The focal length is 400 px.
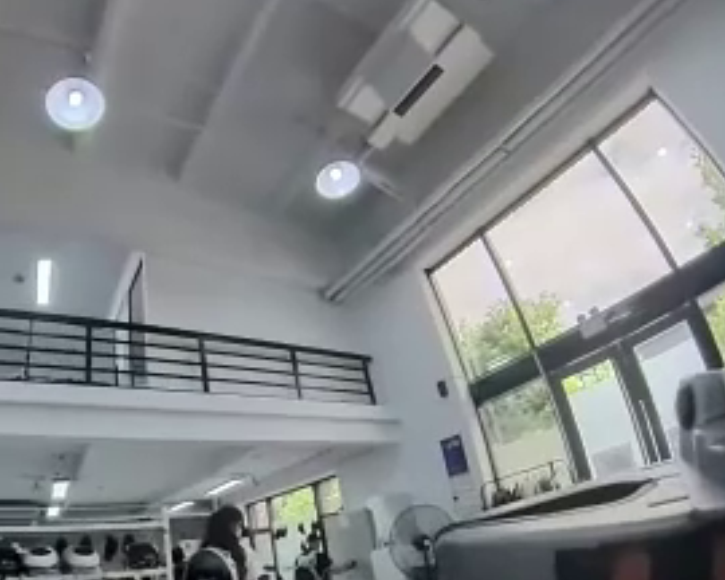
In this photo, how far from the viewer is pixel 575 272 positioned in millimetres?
4797

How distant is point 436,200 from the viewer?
210.08 inches

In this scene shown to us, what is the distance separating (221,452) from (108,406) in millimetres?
1760

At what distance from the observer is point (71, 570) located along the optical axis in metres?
2.106

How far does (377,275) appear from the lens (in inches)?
243.12

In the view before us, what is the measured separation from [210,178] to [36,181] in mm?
2338

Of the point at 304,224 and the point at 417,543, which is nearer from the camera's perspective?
the point at 417,543

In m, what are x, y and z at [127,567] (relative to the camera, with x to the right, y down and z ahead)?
(-1.920, 2.417, 2.550)

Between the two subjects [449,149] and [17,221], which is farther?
[449,149]

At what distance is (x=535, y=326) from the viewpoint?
16.148 feet

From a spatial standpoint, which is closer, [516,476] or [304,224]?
[516,476]

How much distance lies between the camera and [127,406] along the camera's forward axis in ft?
10.241

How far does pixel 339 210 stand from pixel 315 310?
1.650m

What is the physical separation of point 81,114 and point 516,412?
5459 millimetres

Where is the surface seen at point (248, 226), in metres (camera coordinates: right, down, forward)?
(-1.607, -0.968, 5.924)

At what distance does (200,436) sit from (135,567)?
142.0cm

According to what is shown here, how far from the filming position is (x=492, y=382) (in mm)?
5031

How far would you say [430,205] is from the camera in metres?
5.386

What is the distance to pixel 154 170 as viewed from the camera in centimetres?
520.0

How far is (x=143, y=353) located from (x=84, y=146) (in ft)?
9.730

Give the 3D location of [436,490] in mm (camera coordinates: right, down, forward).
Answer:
(1027, 2367, 4782)
